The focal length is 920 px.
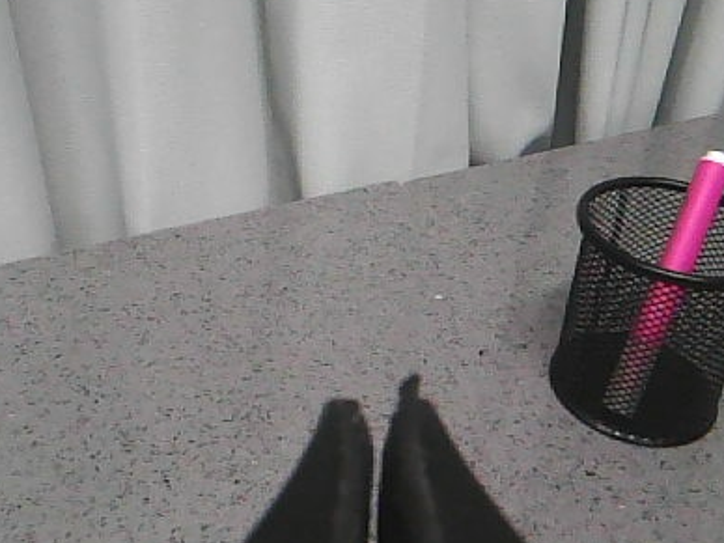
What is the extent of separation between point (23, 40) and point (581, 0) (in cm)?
38.9

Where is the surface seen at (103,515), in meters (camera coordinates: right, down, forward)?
(-0.103, 0.097, 0.379)

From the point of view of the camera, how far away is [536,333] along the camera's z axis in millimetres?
491

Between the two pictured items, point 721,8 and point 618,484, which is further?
point 721,8

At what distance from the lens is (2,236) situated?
1.641ft

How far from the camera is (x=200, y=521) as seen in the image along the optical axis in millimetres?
380

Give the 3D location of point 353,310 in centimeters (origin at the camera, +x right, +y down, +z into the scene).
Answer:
(-0.4, 2.1, 49.9)

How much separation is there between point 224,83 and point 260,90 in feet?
0.101

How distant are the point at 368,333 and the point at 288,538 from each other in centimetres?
40.2

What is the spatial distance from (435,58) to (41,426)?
12.53 inches

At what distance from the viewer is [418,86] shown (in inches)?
22.74

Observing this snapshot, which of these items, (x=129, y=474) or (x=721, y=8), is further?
(x=721, y=8)

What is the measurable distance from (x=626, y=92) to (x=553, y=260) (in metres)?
0.211

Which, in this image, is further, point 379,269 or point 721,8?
point 721,8

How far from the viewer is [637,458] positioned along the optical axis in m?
0.421

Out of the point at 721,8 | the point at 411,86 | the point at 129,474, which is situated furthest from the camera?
the point at 721,8

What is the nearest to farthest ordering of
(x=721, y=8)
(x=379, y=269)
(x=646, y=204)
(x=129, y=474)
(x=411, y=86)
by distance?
(x=129, y=474) → (x=646, y=204) → (x=379, y=269) → (x=411, y=86) → (x=721, y=8)

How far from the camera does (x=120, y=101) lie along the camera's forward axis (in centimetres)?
50.1

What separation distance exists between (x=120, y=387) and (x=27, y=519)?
0.261ft

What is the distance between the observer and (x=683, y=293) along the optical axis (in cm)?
37.8

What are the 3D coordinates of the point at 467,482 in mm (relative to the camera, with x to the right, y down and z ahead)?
(10, 21, 92)

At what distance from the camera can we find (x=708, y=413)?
0.427 m

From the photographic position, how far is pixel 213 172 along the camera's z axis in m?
0.557
